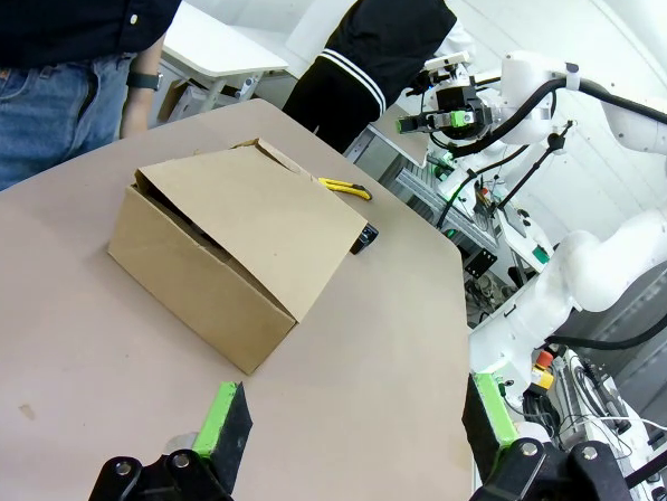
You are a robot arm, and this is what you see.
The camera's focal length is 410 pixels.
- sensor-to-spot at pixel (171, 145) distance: 53.6 cm
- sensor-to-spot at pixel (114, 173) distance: 42.7 cm
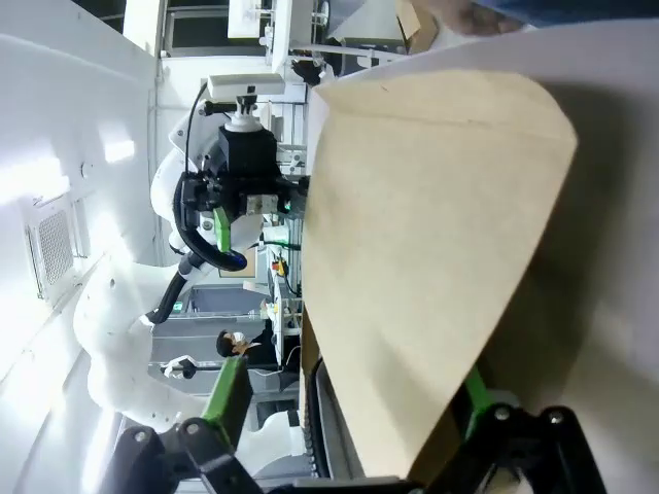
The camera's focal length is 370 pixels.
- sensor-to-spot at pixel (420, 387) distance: 13.9 cm
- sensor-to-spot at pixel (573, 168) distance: 14.4 cm
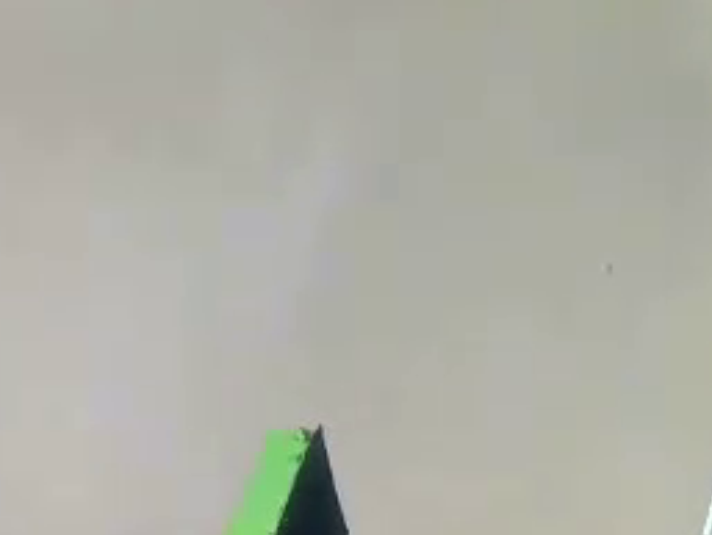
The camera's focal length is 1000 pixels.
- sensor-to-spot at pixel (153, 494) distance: 32.9 cm
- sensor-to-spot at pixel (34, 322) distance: 32.9 cm
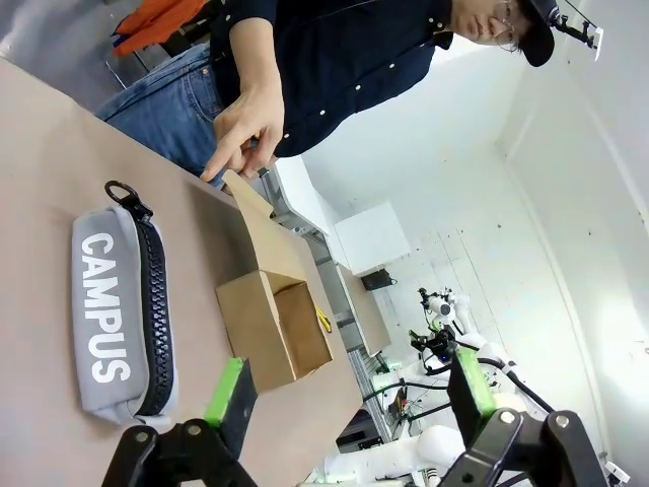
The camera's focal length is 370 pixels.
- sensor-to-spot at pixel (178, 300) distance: 48.0 cm
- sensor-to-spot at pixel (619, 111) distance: 150.6 cm
